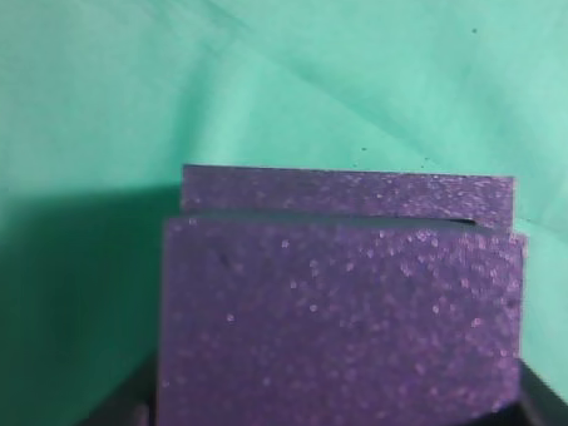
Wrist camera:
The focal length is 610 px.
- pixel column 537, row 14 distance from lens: 0.22 meters
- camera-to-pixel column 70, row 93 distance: 0.24 meters
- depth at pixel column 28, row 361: 0.24 meters
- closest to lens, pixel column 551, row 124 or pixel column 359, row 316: pixel column 359, row 316
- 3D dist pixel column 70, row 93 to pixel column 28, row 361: 0.10 meters
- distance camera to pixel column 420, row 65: 0.23 meters
